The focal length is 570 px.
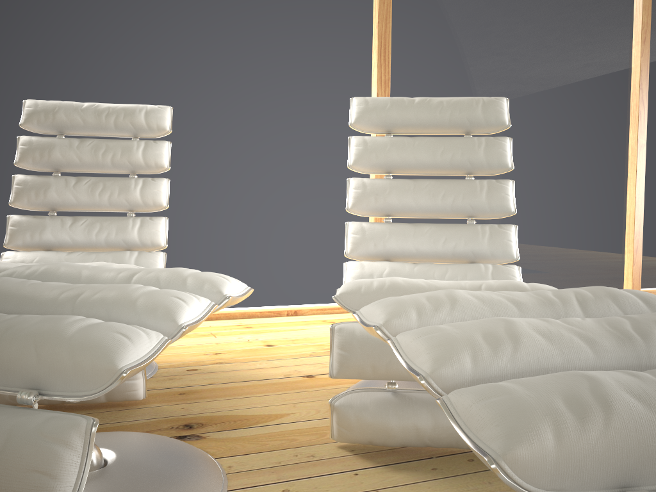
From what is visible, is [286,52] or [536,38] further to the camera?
[536,38]

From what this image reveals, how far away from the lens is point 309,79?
2935mm

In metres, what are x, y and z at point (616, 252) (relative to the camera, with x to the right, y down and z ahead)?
(1.89, 0.15, 3.72)

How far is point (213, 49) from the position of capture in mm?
2757

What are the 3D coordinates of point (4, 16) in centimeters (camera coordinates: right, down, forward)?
(-139, -92, 245)

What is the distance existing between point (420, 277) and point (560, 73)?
2.35 m

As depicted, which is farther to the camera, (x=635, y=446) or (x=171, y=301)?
(x=171, y=301)

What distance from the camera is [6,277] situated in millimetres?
1068

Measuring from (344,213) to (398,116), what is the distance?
109cm

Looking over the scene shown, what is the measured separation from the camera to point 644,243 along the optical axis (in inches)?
150

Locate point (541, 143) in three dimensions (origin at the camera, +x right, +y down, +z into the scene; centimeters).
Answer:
(130, -52, 347)

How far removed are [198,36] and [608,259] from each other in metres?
2.86

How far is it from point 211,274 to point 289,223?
181 centimetres

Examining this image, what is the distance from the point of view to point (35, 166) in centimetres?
215

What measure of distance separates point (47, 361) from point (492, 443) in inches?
23.6

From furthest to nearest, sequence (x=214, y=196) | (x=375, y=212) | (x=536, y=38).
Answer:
(x=536, y=38), (x=214, y=196), (x=375, y=212)

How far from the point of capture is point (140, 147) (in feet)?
7.21

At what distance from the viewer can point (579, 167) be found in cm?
358

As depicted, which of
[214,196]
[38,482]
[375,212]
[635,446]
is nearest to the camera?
[635,446]

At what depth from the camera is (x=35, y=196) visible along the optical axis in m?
2.08

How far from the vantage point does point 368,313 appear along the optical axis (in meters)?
0.88

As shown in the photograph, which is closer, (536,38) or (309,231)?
(309,231)

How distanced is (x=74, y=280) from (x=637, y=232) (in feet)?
11.9
